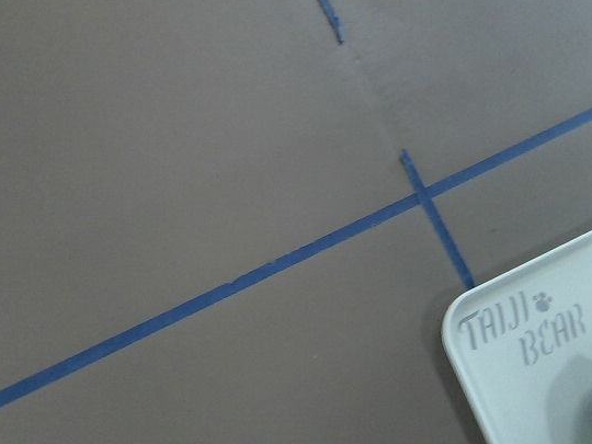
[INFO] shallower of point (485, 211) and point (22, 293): Point (22, 293).
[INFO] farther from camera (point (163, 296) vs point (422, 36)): Point (422, 36).
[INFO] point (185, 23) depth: 0.416 m.
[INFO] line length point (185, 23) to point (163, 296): 0.219 m.
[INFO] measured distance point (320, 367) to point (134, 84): 0.254 m.
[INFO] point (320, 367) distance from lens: 0.366 m.
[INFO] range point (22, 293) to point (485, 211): 0.354 m.
